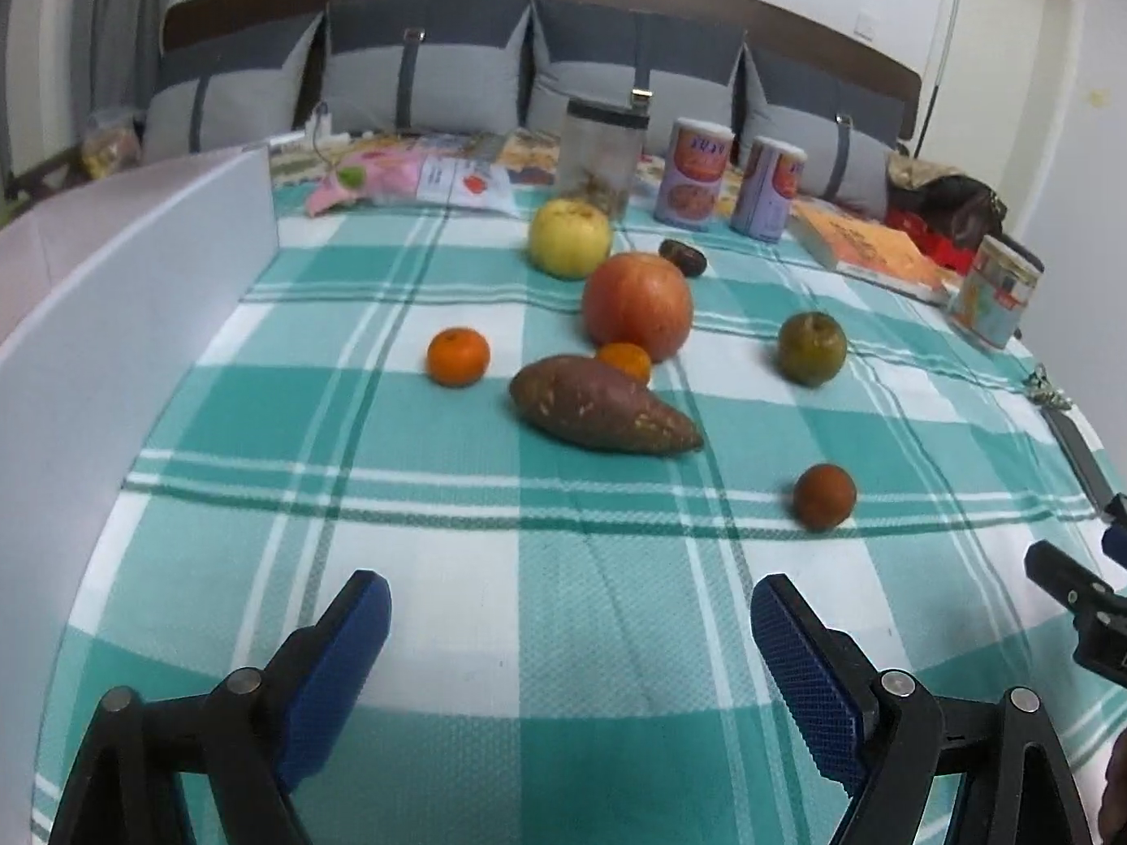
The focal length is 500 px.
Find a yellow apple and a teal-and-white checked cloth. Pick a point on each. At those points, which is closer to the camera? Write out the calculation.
Yellow apple: pixel (569, 236), depth ≈ 34.1 cm
Teal-and-white checked cloth: pixel (574, 634), depth ≈ 17.1 cm
Compare the depths: 17.1 < 34.1
Answer: teal-and-white checked cloth
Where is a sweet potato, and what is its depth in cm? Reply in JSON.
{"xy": [602, 407], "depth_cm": 22.0}
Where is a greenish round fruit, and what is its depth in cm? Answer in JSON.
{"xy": [810, 348], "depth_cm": 28.7}
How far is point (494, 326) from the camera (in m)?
0.30
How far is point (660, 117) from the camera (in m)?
1.08
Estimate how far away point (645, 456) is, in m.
0.24
